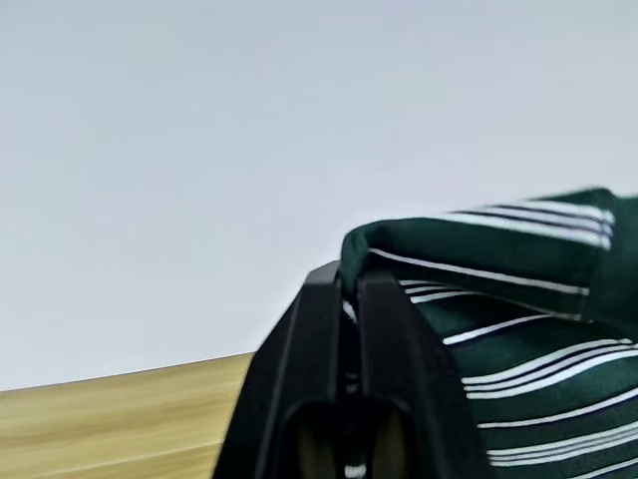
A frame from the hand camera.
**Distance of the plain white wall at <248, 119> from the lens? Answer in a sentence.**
The depth of the plain white wall at <248, 119> is 426 mm.

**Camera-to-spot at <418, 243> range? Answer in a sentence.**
The distance between the camera and the spot at <418, 243> comes out to 83 mm.

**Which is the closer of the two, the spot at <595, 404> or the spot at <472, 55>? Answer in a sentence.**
Of the two, the spot at <595, 404> and the spot at <472, 55>, the one nearest the camera is the spot at <595, 404>.

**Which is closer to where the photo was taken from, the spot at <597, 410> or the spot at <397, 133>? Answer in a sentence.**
From the camera's viewpoint, the closer of the spot at <597, 410> and the spot at <397, 133> is the spot at <597, 410>.

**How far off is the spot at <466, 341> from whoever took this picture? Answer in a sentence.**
From where the picture was taken, the spot at <466, 341> is about 93 mm away.

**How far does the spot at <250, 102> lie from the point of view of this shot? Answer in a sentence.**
The distance between the lens and the spot at <250, 102> is 420 mm.

